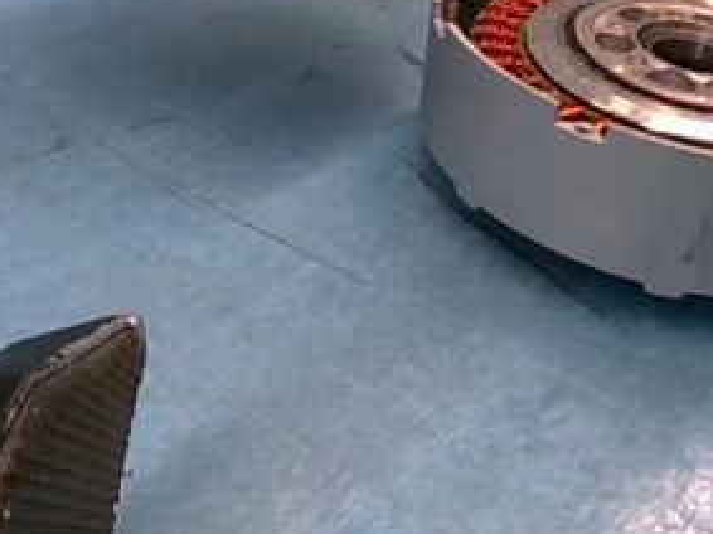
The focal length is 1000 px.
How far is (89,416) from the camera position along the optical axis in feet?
0.30

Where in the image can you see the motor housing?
[696, 129]

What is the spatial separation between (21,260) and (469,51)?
75mm

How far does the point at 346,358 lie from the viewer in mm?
142

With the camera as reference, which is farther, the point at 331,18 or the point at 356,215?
the point at 331,18

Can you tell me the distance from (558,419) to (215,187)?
7.3 cm

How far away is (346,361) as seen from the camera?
142mm

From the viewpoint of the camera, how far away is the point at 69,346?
0.09 meters

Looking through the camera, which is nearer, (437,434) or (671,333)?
(437,434)

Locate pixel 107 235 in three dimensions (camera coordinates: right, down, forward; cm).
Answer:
(-3.9, -0.5, 15.9)

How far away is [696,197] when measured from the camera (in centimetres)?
13.8

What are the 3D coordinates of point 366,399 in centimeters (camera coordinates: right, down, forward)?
(0.1, 1.8, 13.6)

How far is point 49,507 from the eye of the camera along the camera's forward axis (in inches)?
3.12

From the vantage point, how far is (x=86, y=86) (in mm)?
196

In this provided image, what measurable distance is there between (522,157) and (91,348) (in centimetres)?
7.9

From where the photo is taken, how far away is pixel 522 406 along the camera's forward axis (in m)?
0.14

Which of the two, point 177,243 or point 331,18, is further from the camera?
point 331,18
